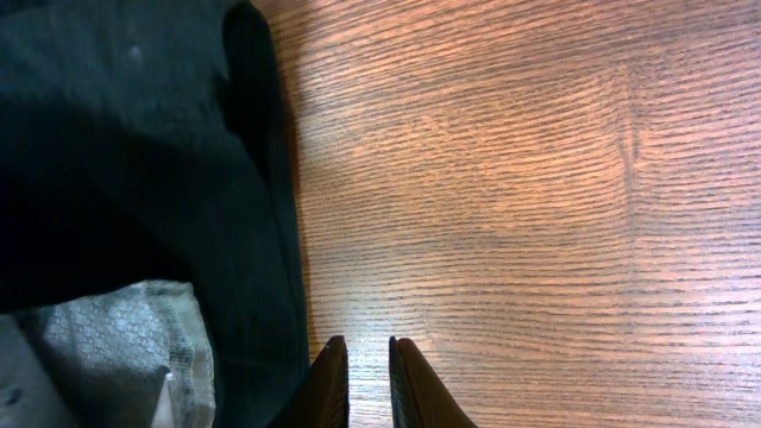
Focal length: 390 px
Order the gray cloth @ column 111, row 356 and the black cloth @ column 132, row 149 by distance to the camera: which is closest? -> black cloth
